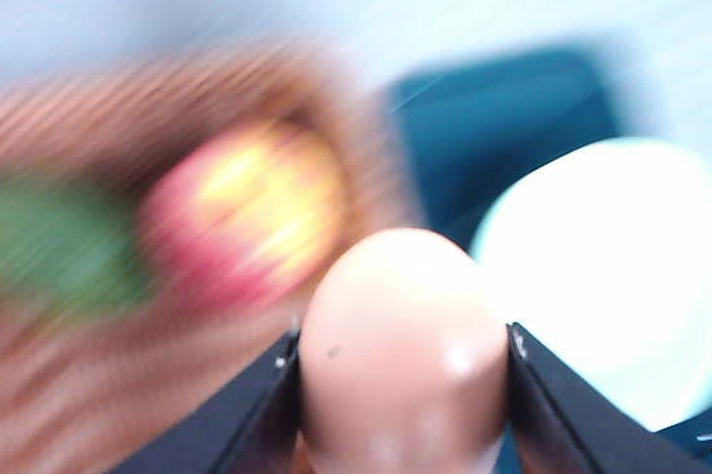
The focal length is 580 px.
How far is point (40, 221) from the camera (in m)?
0.23
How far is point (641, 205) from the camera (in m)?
0.33
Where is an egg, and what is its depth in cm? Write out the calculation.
Location: (402, 345)
Opposite edges: (301, 370), (506, 370)
Span in the image = 506 - 301 = 205 px
Actual span ≈ 4.0 cm
Distance from the camera = focal length · actual span / span in the image = 580 · 4.0 / 205 = 11.3 cm
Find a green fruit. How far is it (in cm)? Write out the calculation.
Location: (61, 249)
Opposite edges: (67, 183), (67, 312)
Span in the image = 312 - 183 = 129 px
Actual span ≈ 5.3 cm
Distance from the camera = focal length · actual span / span in the image = 580 · 5.3 / 129 = 23.8 cm
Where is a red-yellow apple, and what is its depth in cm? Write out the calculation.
Location: (243, 219)
Opposite edges: (164, 279), (332, 152)
Span in the image = √((332 - 164)² + (279 - 152)²) = 211 px
Actual span ≈ 9.2 cm
Distance from the camera = focal length · actual span / span in the image = 580 · 9.2 / 211 = 25.3 cm
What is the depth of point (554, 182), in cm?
30.8
